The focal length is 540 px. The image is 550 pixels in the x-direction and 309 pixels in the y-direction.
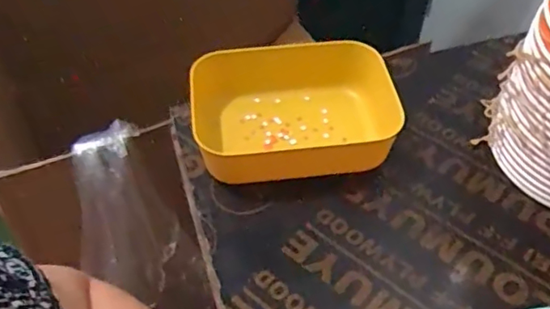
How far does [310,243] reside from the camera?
0.470m

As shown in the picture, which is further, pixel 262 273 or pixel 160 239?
pixel 160 239

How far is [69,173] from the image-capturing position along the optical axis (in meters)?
0.704

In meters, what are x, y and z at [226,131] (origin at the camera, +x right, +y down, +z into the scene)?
(-0.049, -0.023, 0.552)

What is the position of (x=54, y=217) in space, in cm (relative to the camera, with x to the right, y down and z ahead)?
(-29.3, 8.3, 72.0)

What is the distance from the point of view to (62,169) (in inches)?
27.58

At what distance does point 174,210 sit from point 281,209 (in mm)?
290

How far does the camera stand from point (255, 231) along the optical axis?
482 millimetres

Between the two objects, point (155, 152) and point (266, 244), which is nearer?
point (266, 244)

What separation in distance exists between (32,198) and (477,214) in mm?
541

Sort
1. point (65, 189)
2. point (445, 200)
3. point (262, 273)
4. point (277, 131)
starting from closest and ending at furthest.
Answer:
point (262, 273), point (445, 200), point (277, 131), point (65, 189)

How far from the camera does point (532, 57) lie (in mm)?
456

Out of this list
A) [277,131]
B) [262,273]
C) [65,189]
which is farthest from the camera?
[65,189]

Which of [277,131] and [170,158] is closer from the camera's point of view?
[277,131]

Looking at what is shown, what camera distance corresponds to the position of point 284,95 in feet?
1.951

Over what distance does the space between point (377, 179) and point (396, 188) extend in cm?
2.0

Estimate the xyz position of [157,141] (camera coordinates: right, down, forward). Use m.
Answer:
(-0.156, -0.018, 0.718)

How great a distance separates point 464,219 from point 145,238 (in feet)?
1.454

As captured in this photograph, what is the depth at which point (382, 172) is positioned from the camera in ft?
1.711

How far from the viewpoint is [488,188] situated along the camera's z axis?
51.4 centimetres

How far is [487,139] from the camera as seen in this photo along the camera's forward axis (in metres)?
0.535

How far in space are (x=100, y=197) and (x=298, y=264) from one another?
1.190ft

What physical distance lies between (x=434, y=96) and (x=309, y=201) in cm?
19.6
